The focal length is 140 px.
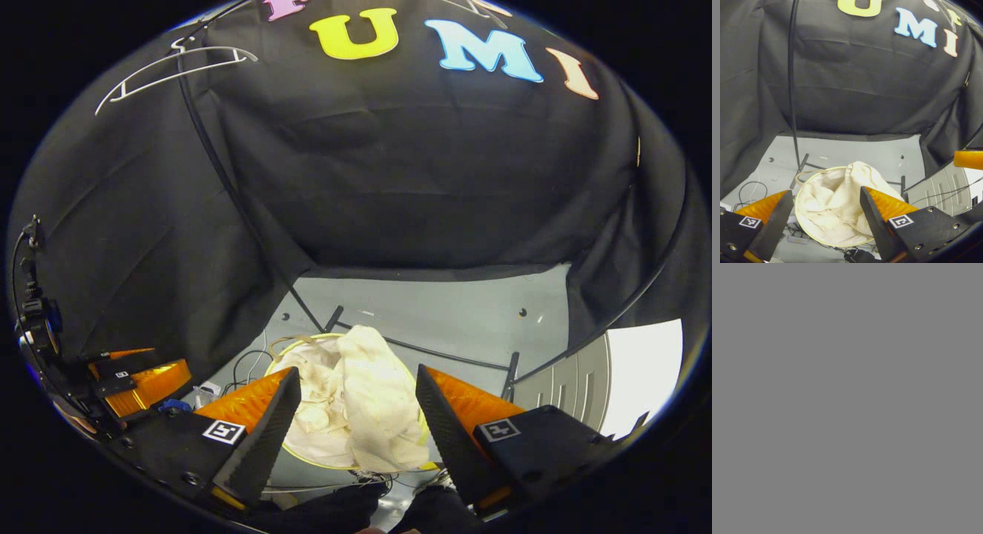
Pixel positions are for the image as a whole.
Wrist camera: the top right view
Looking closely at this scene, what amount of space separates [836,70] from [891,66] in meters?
0.41

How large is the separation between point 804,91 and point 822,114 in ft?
0.91

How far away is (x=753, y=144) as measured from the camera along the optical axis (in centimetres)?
98.0

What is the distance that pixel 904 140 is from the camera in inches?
56.70

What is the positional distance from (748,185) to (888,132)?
146.1 cm

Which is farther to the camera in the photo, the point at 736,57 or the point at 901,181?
the point at 901,181

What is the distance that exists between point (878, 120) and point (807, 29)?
1.02 metres

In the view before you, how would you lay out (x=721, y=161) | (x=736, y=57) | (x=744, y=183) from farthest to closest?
(x=744, y=183)
(x=721, y=161)
(x=736, y=57)

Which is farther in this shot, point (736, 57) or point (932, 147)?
point (932, 147)

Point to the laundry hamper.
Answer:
(810, 230)

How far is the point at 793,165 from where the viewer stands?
43.17 inches

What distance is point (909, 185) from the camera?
1107 mm

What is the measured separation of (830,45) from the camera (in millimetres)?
695

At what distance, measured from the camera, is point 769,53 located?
2.071 ft

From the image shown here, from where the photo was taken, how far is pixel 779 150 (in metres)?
1.17

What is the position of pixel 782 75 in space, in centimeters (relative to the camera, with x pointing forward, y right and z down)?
(78.0, -46.9, -44.9)

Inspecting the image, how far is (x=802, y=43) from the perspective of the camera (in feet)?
2.12

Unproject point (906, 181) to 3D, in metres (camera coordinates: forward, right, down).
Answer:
(1.130, 0.546, 0.532)
